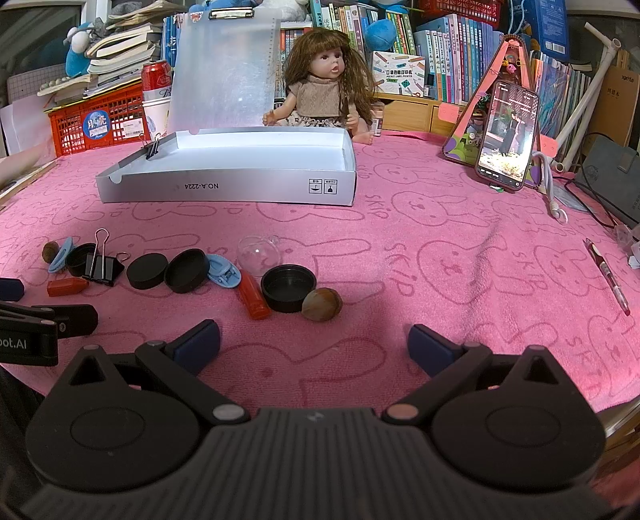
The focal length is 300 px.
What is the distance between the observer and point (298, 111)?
1.801 ft

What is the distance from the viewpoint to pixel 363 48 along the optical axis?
0.554m

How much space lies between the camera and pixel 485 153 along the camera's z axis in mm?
370

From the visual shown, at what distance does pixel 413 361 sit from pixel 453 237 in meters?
0.151

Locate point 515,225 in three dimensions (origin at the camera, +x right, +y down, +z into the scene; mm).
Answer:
(222, -33, 280)

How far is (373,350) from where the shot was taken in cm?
15.4

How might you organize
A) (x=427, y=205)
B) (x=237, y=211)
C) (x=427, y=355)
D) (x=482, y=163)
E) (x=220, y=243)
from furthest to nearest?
(x=482, y=163), (x=427, y=205), (x=237, y=211), (x=220, y=243), (x=427, y=355)

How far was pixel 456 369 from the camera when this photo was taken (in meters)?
0.072

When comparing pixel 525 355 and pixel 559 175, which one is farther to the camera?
pixel 559 175

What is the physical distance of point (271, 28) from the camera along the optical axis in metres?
0.499

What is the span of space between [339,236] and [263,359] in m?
0.130

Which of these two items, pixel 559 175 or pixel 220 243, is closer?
pixel 220 243

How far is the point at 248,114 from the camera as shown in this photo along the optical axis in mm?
539

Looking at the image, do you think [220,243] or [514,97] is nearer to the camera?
[220,243]

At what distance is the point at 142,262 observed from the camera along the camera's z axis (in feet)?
0.641

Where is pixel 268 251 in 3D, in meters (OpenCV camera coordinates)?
(-0.037, -0.003, 0.225)

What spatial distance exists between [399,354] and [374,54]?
618 millimetres

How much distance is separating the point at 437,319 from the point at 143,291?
197mm

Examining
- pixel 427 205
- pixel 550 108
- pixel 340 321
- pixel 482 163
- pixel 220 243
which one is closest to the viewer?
pixel 340 321

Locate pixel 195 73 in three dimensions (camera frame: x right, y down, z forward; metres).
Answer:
(-0.257, -0.385, 0.508)

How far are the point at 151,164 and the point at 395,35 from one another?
0.550 metres

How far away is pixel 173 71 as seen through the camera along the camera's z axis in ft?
1.641

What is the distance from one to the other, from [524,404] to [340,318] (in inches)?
5.00
